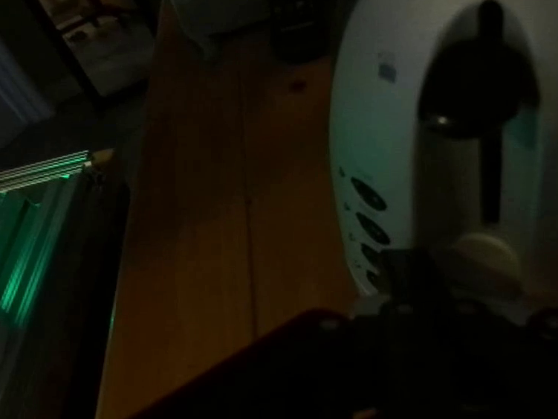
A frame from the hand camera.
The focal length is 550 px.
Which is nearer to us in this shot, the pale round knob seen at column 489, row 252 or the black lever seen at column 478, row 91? black lever
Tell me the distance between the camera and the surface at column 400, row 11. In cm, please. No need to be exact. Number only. 13
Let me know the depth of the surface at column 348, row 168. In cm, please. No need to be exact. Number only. 17
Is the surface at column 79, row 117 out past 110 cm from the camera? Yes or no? yes
